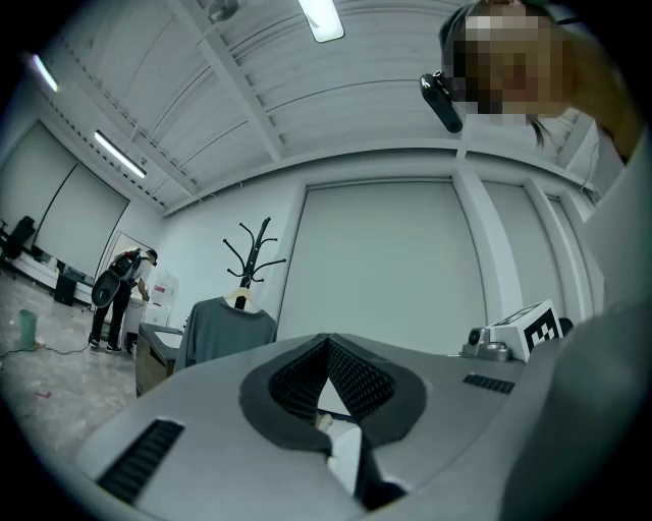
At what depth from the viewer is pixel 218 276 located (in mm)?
1383

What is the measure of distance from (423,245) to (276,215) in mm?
1358

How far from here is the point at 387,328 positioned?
0.97m

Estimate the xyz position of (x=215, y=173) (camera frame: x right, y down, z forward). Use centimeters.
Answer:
(-178.5, -140.6, 197.1)

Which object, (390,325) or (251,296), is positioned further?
(390,325)

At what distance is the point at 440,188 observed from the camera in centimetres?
126.0

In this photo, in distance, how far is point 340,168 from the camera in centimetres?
147.3

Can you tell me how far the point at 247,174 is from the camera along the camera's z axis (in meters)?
1.76

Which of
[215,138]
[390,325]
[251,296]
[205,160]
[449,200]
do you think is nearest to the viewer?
[251,296]

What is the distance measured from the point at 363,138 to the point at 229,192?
203.9 cm

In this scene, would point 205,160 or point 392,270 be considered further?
point 205,160

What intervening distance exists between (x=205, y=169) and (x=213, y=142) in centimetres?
61.1

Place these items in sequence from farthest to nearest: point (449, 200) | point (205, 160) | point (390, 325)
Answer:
1. point (205, 160)
2. point (449, 200)
3. point (390, 325)

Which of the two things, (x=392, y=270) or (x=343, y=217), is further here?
(x=343, y=217)

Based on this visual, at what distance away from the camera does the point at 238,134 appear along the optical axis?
140.4cm

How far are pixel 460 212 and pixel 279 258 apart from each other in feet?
5.57

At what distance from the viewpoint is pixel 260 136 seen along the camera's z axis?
1275mm

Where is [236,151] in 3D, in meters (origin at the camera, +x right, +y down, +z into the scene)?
(-1.186, -1.457, 1.620)

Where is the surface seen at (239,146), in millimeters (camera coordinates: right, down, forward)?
(-1109, -1476, 1556)

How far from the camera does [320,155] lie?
1.45 metres

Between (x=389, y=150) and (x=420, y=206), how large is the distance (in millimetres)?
740

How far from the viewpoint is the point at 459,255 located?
99.0 centimetres

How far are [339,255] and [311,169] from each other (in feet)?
3.63
